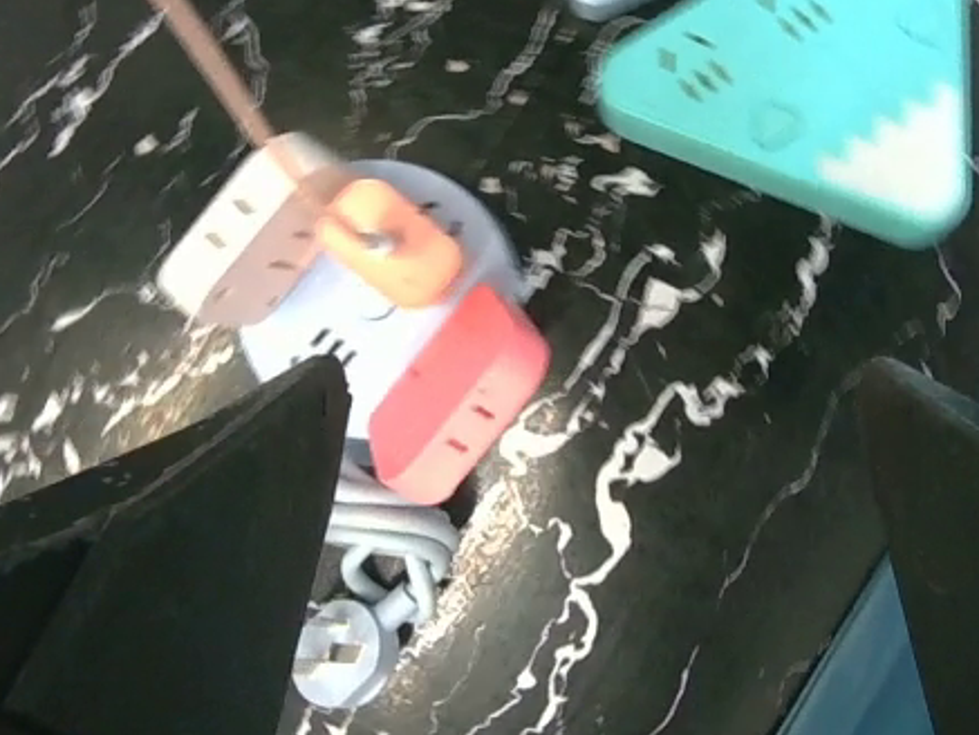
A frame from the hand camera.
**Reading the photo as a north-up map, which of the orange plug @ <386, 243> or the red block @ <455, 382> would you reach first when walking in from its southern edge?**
the red block

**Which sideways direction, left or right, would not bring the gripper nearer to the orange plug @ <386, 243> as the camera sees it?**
right

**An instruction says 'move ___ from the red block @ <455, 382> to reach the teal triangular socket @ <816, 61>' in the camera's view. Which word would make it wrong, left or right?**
left

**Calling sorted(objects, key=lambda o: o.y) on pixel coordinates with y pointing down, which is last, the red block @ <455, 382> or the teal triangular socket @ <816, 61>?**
the red block

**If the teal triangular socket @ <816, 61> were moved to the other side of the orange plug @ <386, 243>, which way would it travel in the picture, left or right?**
left

